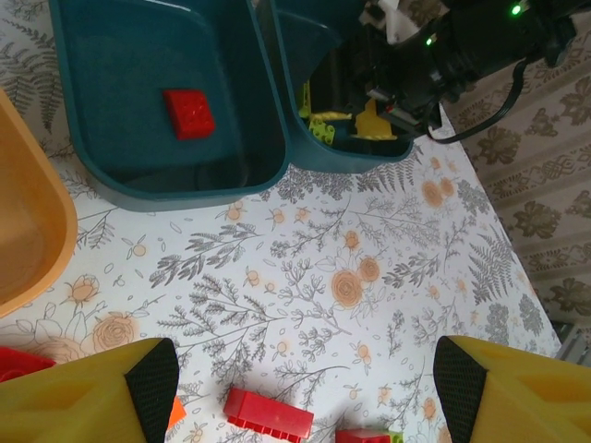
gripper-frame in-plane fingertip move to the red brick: left: 0.026 m; down: 0.175 m
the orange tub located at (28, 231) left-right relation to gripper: left
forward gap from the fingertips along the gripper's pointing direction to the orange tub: 0.150 m
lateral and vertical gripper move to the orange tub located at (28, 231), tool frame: left: 0.191 m; down: 0.042 m
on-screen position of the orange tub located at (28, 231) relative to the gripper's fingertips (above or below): above
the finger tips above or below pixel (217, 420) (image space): above
